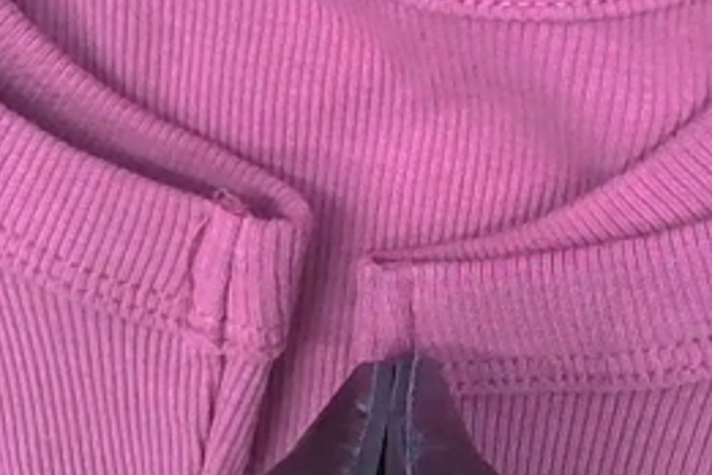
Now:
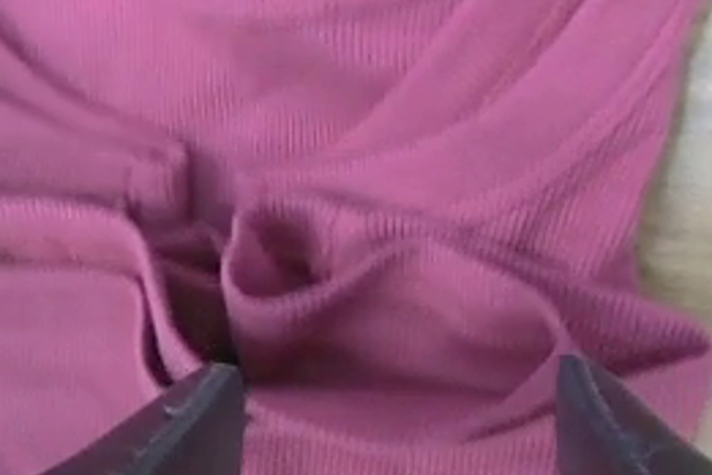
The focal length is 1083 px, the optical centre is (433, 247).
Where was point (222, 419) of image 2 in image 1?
on the gripper
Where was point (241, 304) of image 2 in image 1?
moved
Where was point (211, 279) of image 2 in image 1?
moved
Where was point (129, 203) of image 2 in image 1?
moved
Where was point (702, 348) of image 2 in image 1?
out of view
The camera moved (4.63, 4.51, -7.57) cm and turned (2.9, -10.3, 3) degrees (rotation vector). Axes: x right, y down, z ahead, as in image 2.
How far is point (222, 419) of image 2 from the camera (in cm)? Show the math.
Same point in image 1: it moves with the camera, so can't triangulate
Estimated depth ≈ 13.1 cm
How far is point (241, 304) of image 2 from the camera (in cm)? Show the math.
Same point in image 1: it moved, so can't triangulate
Estimated depth ≈ 21.4 cm
